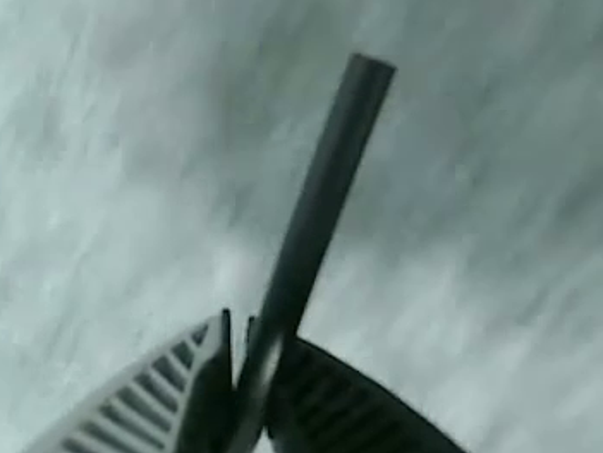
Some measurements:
(1) Give me the depth of the spot at (x=600, y=297).
(a) 3 cm
(b) 6 cm
(c) 13 cm
Solution: c
(2) How long would a straight line from the spot at (x=12, y=328) to the spot at (x=420, y=241) be?
(a) 9 cm
(b) 19 cm
(c) 6 cm
(d) 13 cm
Solution: a
(3) What distance separates the spot at (x=12, y=328) from the camera?
(a) 9 cm
(b) 17 cm
Solution: b
(4) Depth of the spot at (x=459, y=344) from the viewer?
(a) 65 cm
(b) 141 cm
(c) 14 cm
(d) 30 cm
Solution: c
